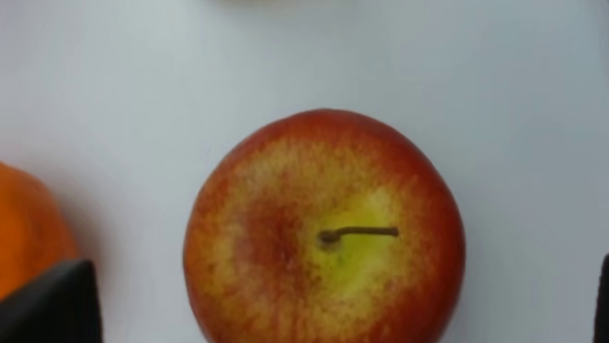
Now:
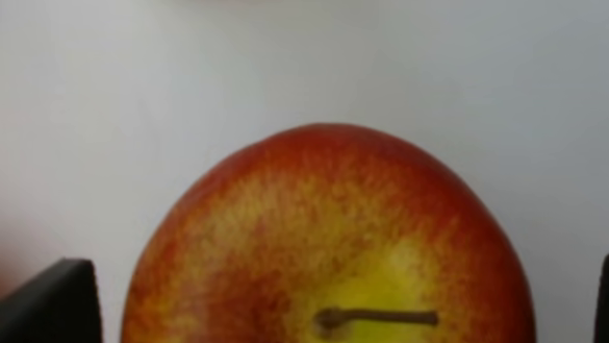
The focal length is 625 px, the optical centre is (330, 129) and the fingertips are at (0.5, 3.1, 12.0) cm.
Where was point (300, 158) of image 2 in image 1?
[314, 131]
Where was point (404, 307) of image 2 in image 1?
[378, 226]
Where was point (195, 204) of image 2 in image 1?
[241, 156]
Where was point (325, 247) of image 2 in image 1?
[327, 189]
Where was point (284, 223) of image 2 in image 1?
[301, 171]
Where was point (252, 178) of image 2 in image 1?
[281, 141]
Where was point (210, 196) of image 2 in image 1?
[252, 151]
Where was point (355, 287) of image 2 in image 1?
[345, 217]
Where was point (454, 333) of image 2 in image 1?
[408, 247]
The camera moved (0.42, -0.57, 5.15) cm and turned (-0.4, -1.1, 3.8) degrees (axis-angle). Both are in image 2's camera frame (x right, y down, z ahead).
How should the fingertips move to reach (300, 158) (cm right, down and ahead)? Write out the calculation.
Same point in image 1: (314, 131)
Lens distortion: small
Without the rotation = (314, 131) rotated by (0.4, 1.1, -3.8) degrees = (326, 127)
Disparity in y = 127 - 158 = -31 px
Pixels from centre = 127 - 129 = -2 px
Depth = (focal length * move down - pixels from centre * move ahead) / disparity = (625 * (-0.57) - (-2) * 5.15) / (-31) = (-356.25 - (-10.3)) / (-31) = -345.95 / (-31) = 11.2 cm
Right of the camera = (x - centre x) * depth / focal length = (300 - 330) * 11.2 / 625 = -0.5 cm
Down from the camera = (y - centre y) * depth / focal length = (158 - 129) * 11.2 / 625 = 0.5 cm
Offset = (right, down, depth) - fingertips = (-0.5, 0.5, 11.2) - (0.5, 3.1, 12.0) = (-1.0, -2.6, -0.8) cm
Between the fingers? no
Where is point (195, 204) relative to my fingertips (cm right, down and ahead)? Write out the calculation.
Same point in image 1: (241, 156)
Lens distortion: small
Without the rotation = (241, 156) rotated by (0.4, 1.1, -3.8) degrees = (255, 157)
Disparity in x = 255 - 195 = 60 px
Pixels from centre = 255 - 330 = -75 px
Depth = (focal length * move right - pixels from centre * move ahead) / disparity = (625 * 0.42 - (-75) * 5.15) / 60 = (262.5 - (-386.25)) / 60 = 648.75 / 60 = 10.8 cm
Right of the camera = (x - centre x) * depth / focal length = (195 - 330) * 10.8 / 625 = -2.3 cm
Down from the camera = (y - centre y) * depth / focal length = (204 - 129) * 10.8 / 625 = 1.3 cm
Offset = (right, down, depth) - fingertips = (-2.3, 1.3, 10.8) - (0.5, 3.1, 12.0) = (-2.8, -1.8, -1.2) cm
Between the fingers? no
